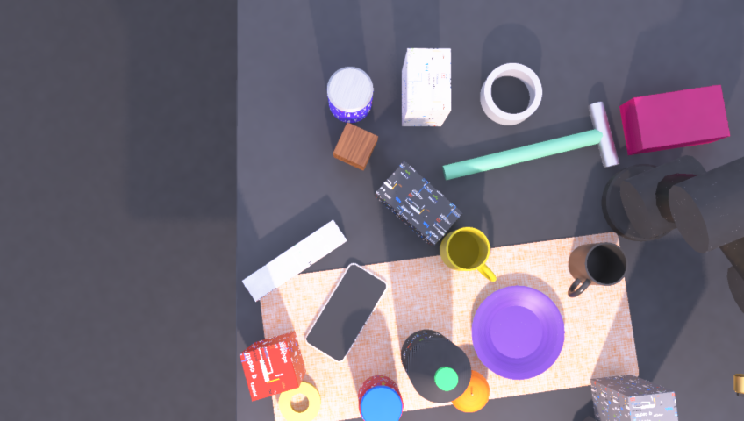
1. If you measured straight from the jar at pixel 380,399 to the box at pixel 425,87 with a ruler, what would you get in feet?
about 1.6 ft
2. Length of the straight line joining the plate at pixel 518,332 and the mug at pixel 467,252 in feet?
about 0.5 ft
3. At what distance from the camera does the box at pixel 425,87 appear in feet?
about 4.4 ft
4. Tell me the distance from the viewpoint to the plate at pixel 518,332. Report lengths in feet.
about 4.8 ft
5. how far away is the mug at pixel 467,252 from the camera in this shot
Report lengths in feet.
about 4.8 ft
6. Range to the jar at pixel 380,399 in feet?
about 4.3 ft
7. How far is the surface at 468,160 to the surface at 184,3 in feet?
about 3.7 ft
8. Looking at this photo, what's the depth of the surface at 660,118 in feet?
about 4.6 ft
